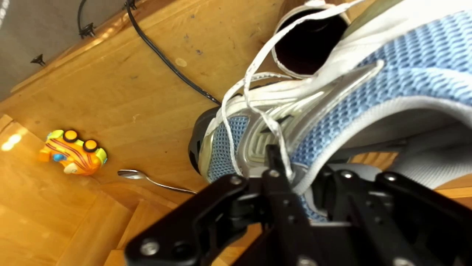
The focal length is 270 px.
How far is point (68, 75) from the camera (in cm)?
46.8
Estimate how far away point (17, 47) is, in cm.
146.4
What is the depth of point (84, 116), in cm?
54.1
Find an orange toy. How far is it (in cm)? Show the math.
Pixel: (76, 151)
Edges: (64, 172), (81, 139)
Span in the image = √((81 - 64)² + (172 - 139)²) = 37 px
Real span ≈ 7.8 cm
Depth = focal length × real span / span in the image = 270 × 7.8 / 37 = 56.9 cm
